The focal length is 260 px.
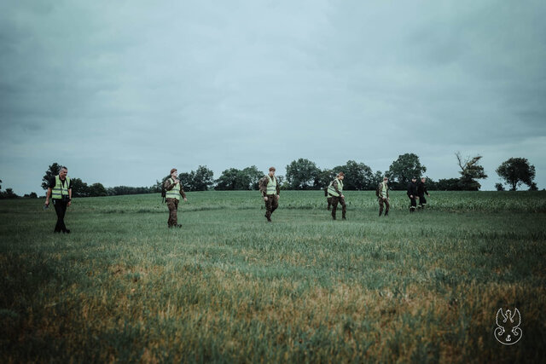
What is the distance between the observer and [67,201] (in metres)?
10.6

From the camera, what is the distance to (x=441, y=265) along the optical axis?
5328mm

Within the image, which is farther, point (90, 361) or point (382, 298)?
point (382, 298)

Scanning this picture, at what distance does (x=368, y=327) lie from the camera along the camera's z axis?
2.92 meters

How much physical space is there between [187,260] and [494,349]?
5045 millimetres

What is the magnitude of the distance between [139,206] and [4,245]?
2409cm

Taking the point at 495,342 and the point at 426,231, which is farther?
the point at 426,231

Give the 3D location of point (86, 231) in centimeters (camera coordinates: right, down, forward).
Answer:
(-770, 204, 1094)

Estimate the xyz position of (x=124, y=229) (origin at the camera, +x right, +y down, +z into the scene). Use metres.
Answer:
(-6.29, 2.02, 11.19)

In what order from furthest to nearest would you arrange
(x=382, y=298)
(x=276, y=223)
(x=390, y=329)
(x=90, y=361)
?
(x=276, y=223) > (x=382, y=298) > (x=390, y=329) > (x=90, y=361)

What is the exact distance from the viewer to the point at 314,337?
2707mm

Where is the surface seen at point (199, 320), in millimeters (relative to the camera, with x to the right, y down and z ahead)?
(-868, 1626, 3115)

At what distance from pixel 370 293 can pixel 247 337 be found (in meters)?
2.04

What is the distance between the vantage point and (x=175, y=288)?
3.96m

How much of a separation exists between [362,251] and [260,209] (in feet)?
65.8

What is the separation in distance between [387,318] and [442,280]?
1878 millimetres

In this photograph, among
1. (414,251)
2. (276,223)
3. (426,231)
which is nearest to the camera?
(414,251)

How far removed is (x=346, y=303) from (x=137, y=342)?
2.49 meters

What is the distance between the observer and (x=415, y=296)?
12.4 ft

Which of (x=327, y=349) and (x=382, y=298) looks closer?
(x=327, y=349)

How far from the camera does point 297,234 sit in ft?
29.3

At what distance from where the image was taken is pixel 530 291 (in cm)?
366

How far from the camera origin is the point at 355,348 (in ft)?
8.36
